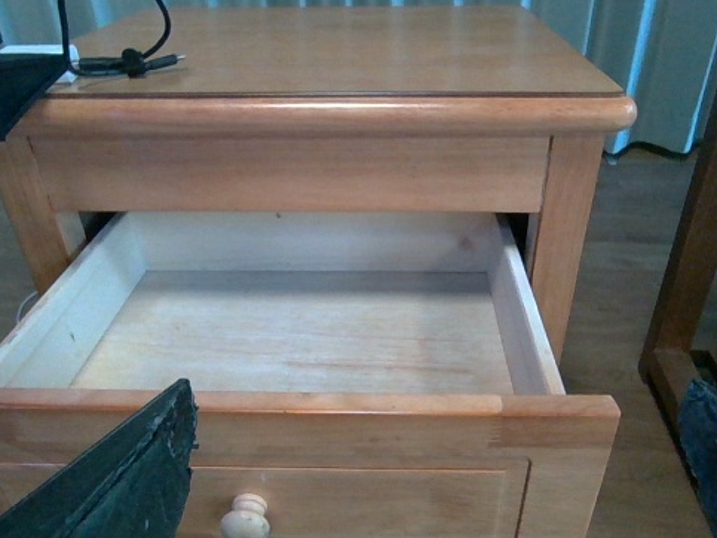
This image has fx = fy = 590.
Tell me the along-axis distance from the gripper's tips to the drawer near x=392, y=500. Estimated 132 mm.
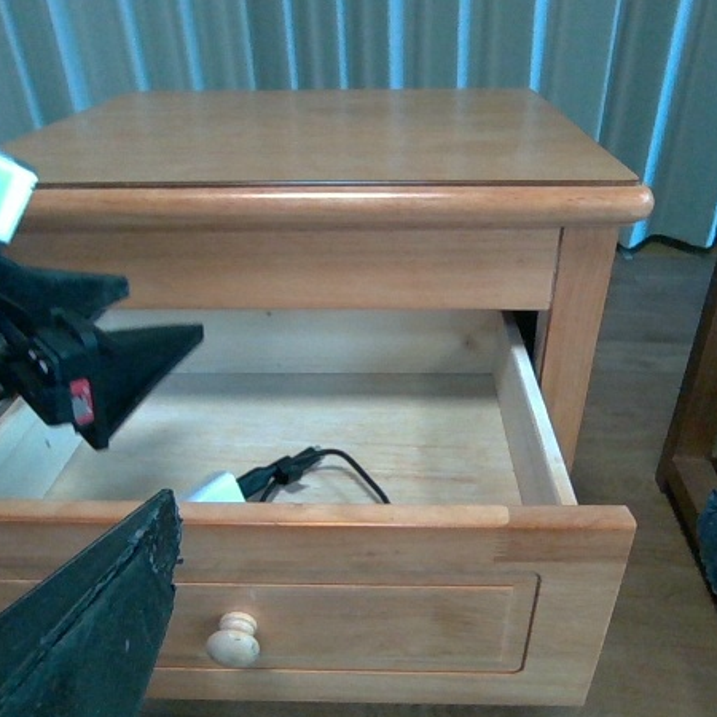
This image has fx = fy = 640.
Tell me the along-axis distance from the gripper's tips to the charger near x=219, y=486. Estimated 201 mm.
